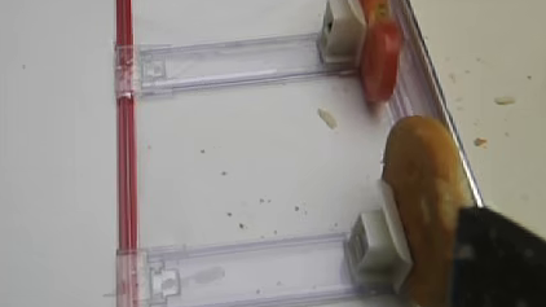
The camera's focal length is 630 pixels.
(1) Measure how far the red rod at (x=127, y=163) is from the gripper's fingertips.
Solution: 25.7 cm.
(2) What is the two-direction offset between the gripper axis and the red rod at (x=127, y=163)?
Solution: 5.1 cm to the left / 9.7 cm down.
